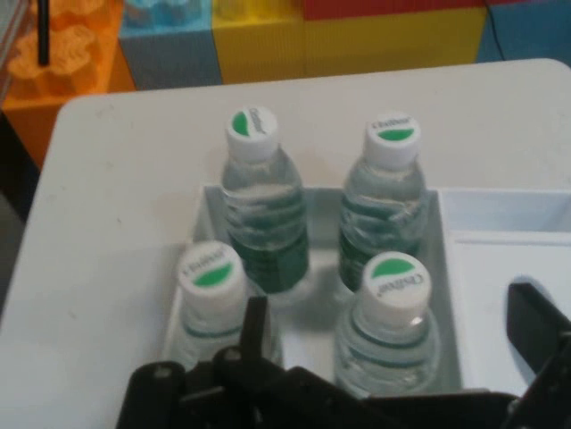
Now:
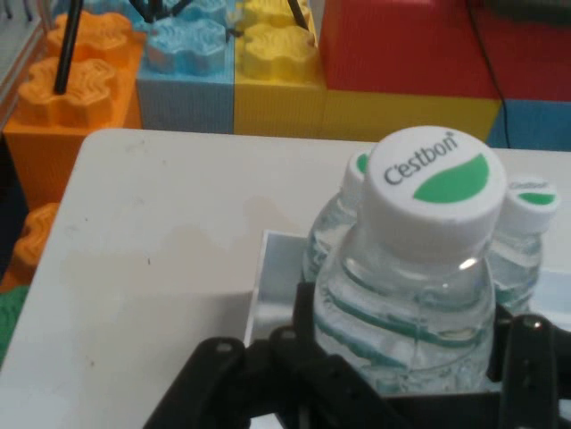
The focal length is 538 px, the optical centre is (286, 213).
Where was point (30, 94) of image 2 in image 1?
[19, 70]
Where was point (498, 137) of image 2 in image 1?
[489, 48]
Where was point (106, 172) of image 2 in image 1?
[80, 140]
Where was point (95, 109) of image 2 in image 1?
[78, 76]
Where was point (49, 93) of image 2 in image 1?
[35, 66]
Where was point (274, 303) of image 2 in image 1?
hidden
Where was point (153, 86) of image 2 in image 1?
[136, 42]
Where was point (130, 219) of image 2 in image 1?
[102, 183]
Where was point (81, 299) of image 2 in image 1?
[61, 259]
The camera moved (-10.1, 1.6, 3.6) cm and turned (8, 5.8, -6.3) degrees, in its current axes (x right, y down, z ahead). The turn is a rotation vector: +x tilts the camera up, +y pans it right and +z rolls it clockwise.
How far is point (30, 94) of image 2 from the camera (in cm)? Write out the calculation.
In image 1: (19, 70)
Lens distortion: small
Corrected for the turn = (19, 70) rotated by (-8, -5.8, 6.3) degrees = (-29, 111)
Shift in x = -29 − 30 = -59 px
Pixels from centre = -29 − 286 = -315 px
Depth = (focal length × move right − pixels from centre × move ahead) ÷ shift = (538 × (-10.1) − (-315) × 3.6) ÷ (-59) = (-5433.8 − (-1134)) ÷ (-59) = -4299.8 ÷ (-59) = 72.9 cm
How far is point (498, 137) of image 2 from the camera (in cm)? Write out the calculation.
In image 1: (489, 48)
Lens distortion: small
Corrected for the turn = (489, 48) rotated by (-8, -5.8, 6.3) degrees = (436, 150)
Shift in x = 436 − 498 = -62 px
Pixels from centre = 436 − 286 = 150 px
Depth = (focal length × move right − pixels from centre × move ahead) ÷ shift = (538 × (-10.1) − 150 × 3.6) ÷ (-62) = (-5433.8 − 540) ÷ (-62) = -5973.8 ÷ (-62) = 96.4 cm
